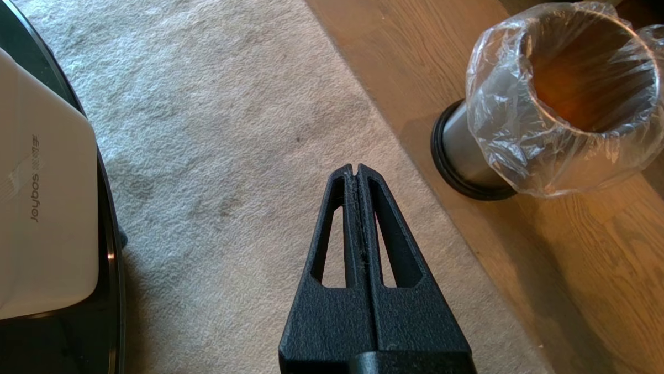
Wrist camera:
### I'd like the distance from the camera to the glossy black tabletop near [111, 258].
About 26.4 centimeters.

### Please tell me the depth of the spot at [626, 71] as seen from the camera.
Approximately 53.0 centimeters.

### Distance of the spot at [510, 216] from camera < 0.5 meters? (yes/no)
No.

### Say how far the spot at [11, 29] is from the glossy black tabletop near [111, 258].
Roughly 21.5 centimeters in a straight line.

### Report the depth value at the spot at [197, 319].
The spot at [197, 319] sits about 66.4 centimeters away.

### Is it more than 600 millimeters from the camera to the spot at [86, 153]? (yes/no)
No.

